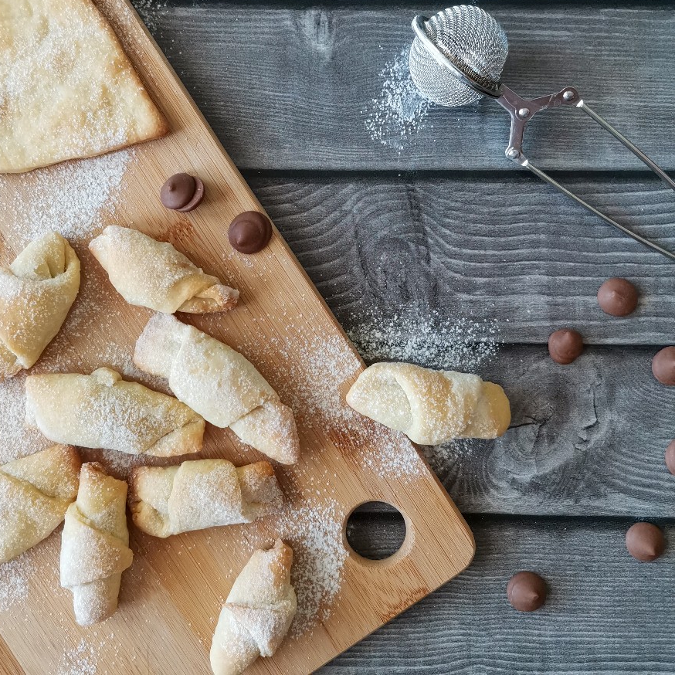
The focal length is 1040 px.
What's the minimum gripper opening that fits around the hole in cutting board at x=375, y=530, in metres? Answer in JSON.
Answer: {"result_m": 0.027}
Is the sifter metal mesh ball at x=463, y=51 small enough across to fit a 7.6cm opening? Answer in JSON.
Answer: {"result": true}
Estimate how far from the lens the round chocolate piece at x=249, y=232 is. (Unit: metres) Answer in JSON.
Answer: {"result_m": 0.449}
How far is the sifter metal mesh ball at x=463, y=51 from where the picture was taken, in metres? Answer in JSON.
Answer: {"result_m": 0.434}
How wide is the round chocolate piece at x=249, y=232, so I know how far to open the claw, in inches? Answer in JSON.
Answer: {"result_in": 0.8}
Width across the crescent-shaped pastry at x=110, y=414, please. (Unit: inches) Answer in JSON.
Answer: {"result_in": 1.3}
